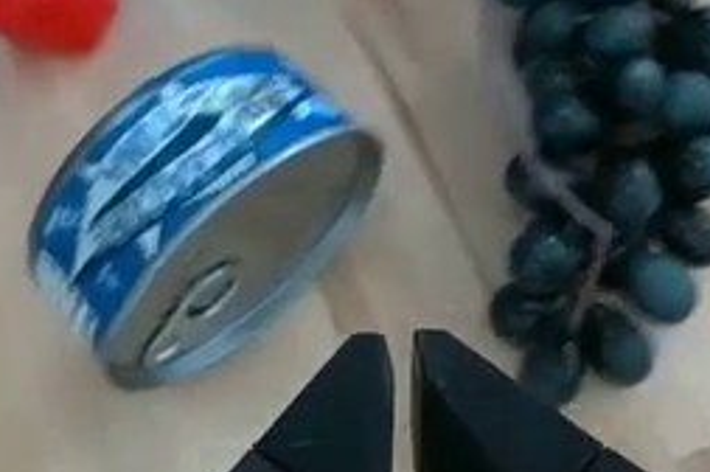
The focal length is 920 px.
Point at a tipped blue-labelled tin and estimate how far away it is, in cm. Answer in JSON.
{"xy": [200, 212], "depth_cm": 18.1}
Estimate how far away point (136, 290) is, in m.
0.185
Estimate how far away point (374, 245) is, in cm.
26.5
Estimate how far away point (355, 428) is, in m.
0.079
